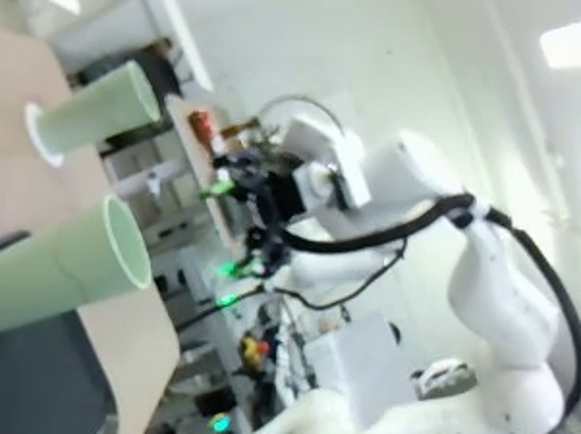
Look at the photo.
Prompt: What depth does the camera see the spot at (553, 155) at? (Unit: m) A rough figure will do.
Response: Roughly 4.3 m

Prompt: Compute the depth of the spot at (381, 338) in camera coordinates. (Unit: m) A rough figure will do.
Response: Roughly 3.0 m

Prompt: How far into the scene is the spot at (157, 0), counting from the camera? (Unit: m) A rough figure will do.
Response: Roughly 4.3 m

Prompt: Between the spot at (278, 361) and the spot at (572, 240), how much farther out is the latter? (Unit: m) A rough figure will do.
Response: Roughly 1.5 m

Prompt: What is the Euclidean distance between the spot at (381, 338) and the spot at (572, 240)? (Unit: m) A rough figure will do.
Response: Roughly 2.0 m

